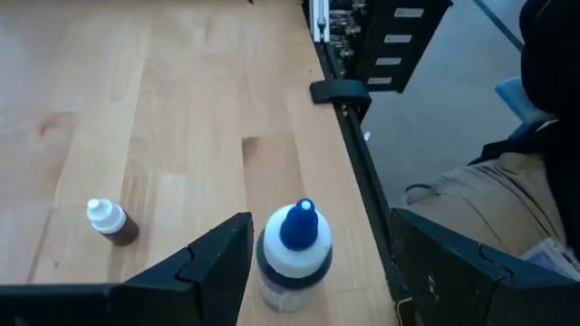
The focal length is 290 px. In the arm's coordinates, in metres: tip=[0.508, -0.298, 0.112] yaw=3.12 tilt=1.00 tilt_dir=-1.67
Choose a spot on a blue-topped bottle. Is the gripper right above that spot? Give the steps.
Blue-topped bottle: pixel (294, 240)
Spot straight below the gripper: (316, 224)
Error right in the image ~ -0.009 m
Error up in the image ~ -0.009 m
Image right, in the arm's axes = (cos(yaw), sin(yaw)) = (cos(3.12), sin(3.12)) = (-1.000, 0.022)
Image up, in the arm's axes = (-sin(yaw), cos(yaw)) = (-0.022, -1.000)
Move = error right * image right + error up * image up = -0.009 * (-1.000, 0.022) + (-0.009) * (-0.022, -1.000) = (0.009, 0.009) m
New position = tip + move = (0.508, -0.298) + (0.009, 0.009) = (0.517, -0.289) m
Distance to move = sqrt(0.009**2 + 0.009**2) = 0.013 m
Lined up (within 0.02 m)? 0.013 < 0.02, so yes
